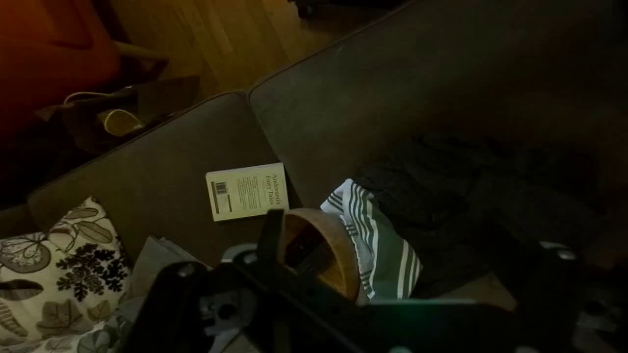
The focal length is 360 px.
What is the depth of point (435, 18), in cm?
73.8
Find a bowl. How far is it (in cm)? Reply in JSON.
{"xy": [339, 239], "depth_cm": 76.2}
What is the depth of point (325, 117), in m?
0.839
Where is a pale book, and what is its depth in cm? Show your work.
Location: (248, 192)
Edges: (209, 197), (286, 186)
Apparent span = sqrt((286 - 209)^2 + (197 - 186)^2) = 78 px
True span ≈ 20.4 cm
Distance from the camera = focal length * true span / apparent span = 360 * 20.4 / 78 = 94.2 cm
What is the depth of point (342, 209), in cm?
84.4
